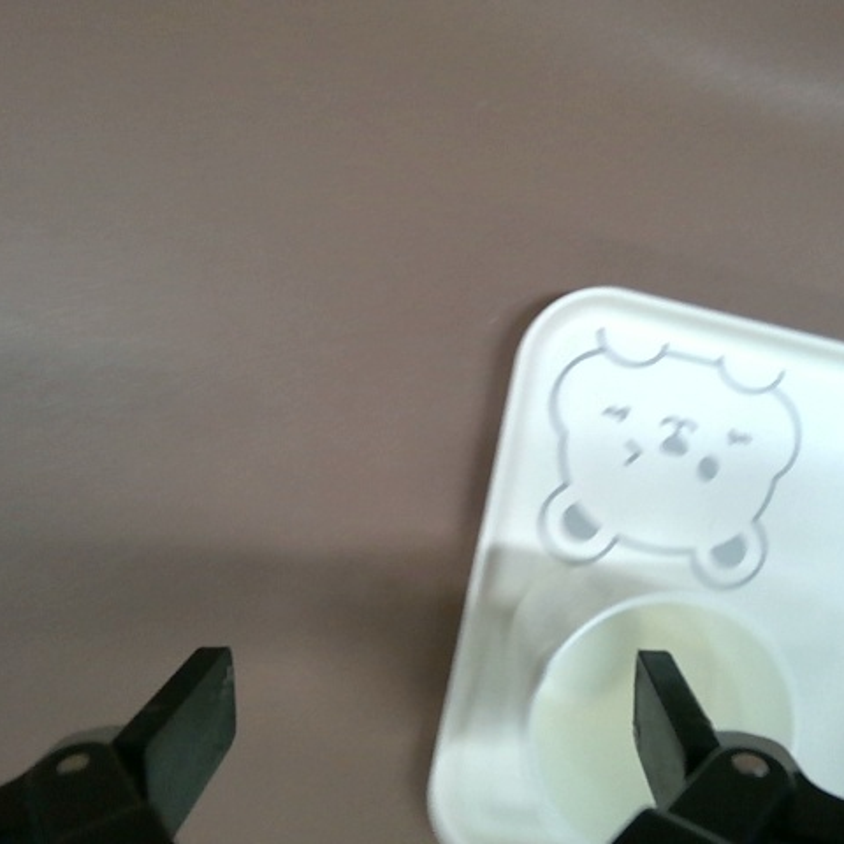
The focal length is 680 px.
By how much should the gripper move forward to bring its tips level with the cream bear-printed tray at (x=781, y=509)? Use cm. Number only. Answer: 10.5
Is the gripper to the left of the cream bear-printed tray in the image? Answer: yes
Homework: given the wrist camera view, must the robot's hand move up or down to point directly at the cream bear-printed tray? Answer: up
